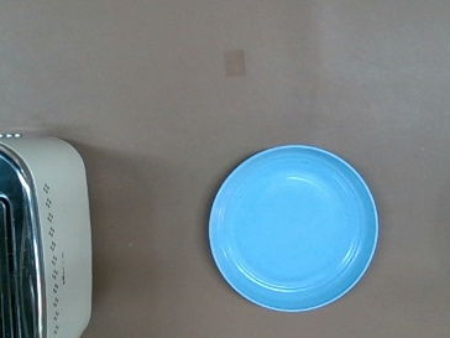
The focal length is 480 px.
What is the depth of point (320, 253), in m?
0.58
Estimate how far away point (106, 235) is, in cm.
57.9
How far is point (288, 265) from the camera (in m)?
0.58
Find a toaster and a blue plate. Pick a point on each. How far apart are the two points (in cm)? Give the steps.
Toaster: pixel (3, 202), depth ≈ 39.2 cm
Blue plate: pixel (294, 216), depth ≈ 57.4 cm
Difference across the image ≈ 26.9 cm
Depth difference = 57.4 − 39.2 = 18.2 cm
Straight-line distance = √(difference across the image² + depth difference²) = √(26.9² + 18.2²) = 32.5 cm
